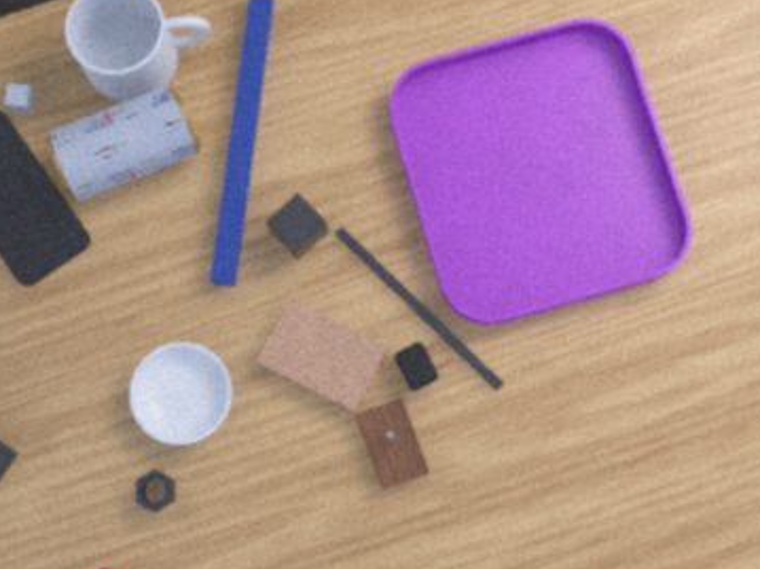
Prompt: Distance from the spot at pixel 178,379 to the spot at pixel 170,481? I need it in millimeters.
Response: 90 millimetres

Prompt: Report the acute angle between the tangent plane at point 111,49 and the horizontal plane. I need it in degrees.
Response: 0 degrees

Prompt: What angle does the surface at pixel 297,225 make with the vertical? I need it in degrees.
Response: 90 degrees

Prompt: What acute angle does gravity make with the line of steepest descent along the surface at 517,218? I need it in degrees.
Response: 90 degrees

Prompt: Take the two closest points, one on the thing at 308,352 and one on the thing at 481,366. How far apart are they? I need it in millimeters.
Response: 40 millimetres

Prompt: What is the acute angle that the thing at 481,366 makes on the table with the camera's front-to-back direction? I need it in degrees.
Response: 47 degrees

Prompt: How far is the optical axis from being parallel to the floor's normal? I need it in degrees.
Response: 10 degrees

